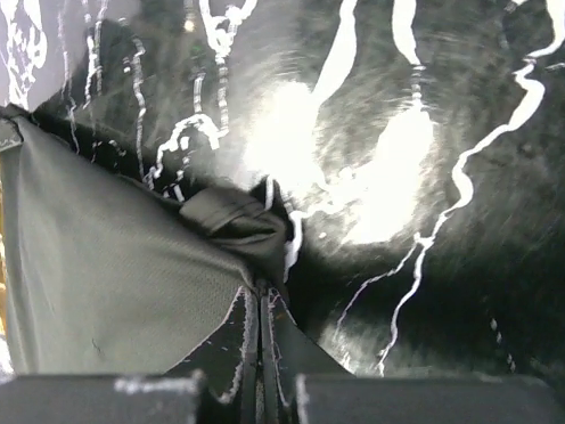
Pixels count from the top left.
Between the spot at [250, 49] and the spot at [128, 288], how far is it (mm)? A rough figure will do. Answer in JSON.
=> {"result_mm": 116}
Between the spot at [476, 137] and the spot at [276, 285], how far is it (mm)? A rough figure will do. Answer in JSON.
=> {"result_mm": 77}
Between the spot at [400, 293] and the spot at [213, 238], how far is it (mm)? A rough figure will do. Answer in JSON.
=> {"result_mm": 68}
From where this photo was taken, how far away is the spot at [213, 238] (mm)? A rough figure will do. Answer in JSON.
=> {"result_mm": 158}
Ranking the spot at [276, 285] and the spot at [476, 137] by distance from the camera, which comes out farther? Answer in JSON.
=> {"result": "spot at [276, 285]"}
